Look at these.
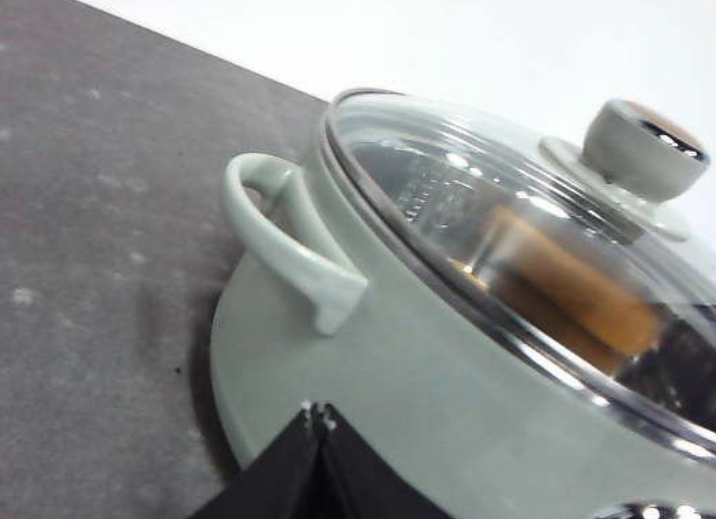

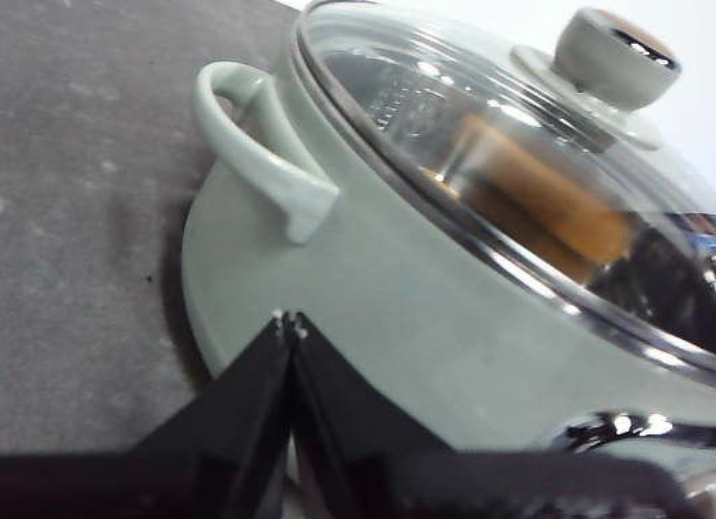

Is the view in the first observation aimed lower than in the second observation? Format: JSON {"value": "no"}
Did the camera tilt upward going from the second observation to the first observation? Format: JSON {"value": "yes"}
